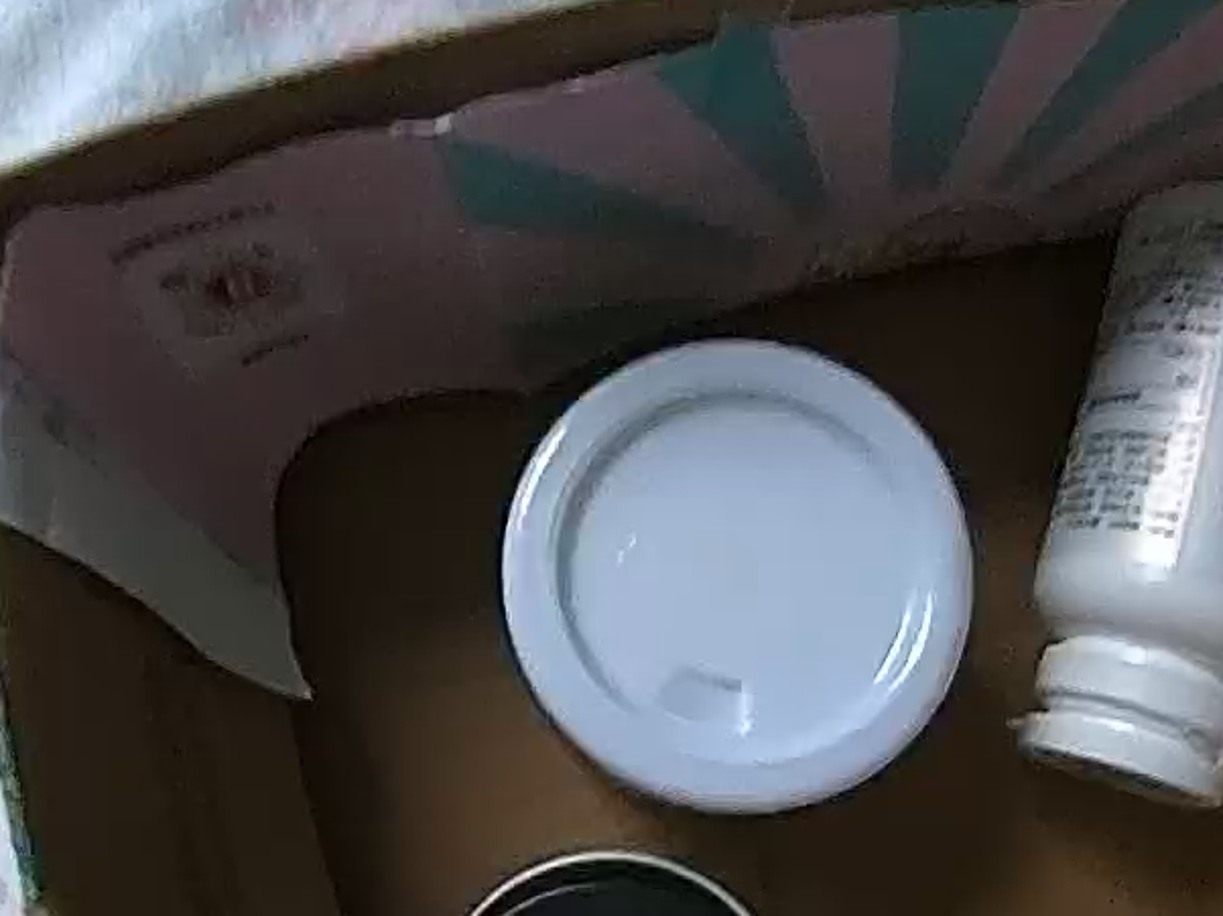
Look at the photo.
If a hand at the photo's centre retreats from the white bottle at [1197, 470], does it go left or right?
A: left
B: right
A
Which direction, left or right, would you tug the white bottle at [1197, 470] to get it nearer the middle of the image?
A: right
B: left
B
